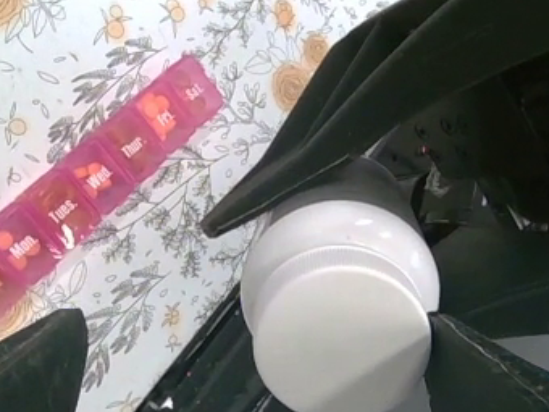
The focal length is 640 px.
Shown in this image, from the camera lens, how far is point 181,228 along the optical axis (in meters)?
0.410

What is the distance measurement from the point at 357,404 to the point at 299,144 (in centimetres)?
7.2

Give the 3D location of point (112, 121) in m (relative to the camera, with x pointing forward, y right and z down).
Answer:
(0.365, -0.093, -0.048)

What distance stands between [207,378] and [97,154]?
165mm

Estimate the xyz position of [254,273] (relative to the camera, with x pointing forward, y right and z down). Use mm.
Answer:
(153, -5, 17)

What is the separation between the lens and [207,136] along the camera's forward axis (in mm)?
429

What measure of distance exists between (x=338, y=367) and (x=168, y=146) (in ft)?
0.881

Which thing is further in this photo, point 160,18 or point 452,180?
point 160,18

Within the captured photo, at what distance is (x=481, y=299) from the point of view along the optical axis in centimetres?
17.2

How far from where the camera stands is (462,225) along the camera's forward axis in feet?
0.724

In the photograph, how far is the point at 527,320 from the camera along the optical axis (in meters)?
0.169

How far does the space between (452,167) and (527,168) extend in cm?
3.0

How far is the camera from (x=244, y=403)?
43.0 centimetres

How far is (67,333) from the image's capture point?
0.435ft

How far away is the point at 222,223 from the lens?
0.185 m

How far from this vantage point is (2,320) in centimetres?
33.6

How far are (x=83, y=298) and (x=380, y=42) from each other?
25.1 centimetres

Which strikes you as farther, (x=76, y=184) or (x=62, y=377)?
(x=76, y=184)

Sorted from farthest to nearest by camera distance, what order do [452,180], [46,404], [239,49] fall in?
[239,49] > [452,180] > [46,404]

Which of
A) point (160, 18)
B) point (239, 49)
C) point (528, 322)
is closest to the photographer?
point (528, 322)

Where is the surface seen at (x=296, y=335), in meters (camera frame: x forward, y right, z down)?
(0.135, 0.005, 0.028)

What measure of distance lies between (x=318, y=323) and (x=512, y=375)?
0.147 ft
